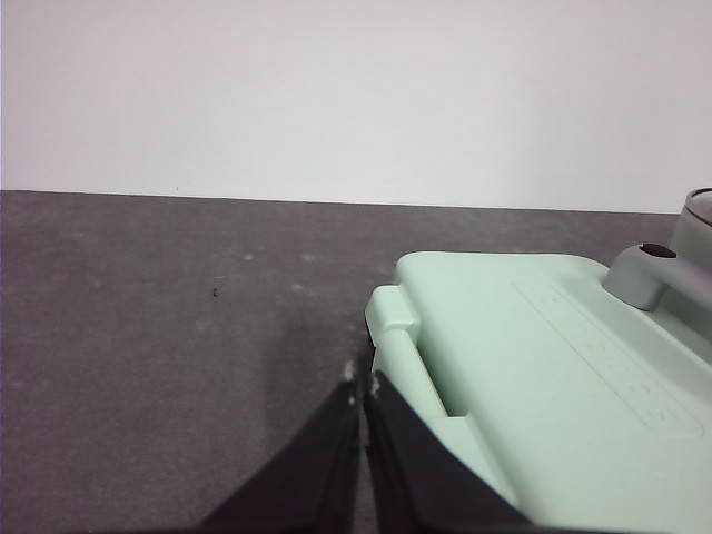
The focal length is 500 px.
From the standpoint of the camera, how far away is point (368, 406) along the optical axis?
104mm

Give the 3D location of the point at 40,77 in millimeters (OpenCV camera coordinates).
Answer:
(-380, -223, 594)

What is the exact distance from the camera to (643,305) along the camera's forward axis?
31.1 cm

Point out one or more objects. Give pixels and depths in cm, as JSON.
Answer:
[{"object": "griddle lid", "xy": [534, 367], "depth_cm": 24.7}]

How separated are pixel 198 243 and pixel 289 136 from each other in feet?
0.690

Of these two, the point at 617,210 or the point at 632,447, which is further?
the point at 617,210

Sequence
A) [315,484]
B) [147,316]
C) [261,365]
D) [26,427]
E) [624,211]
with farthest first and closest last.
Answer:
1. [624,211]
2. [147,316]
3. [261,365]
4. [26,427]
5. [315,484]

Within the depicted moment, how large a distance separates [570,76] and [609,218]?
0.219m

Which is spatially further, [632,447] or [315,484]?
[632,447]

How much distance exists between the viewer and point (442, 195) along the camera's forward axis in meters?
0.763

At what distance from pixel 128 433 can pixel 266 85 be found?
1.562 ft

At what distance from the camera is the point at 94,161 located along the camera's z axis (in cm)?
64.7

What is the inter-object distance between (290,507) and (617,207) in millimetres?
879

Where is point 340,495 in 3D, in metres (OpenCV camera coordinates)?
(-0.004, 0.039, 0.087)

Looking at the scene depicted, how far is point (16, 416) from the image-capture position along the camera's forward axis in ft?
1.001

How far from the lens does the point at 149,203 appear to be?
2.157ft

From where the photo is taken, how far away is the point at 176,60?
2.008 feet

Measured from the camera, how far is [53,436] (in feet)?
0.963
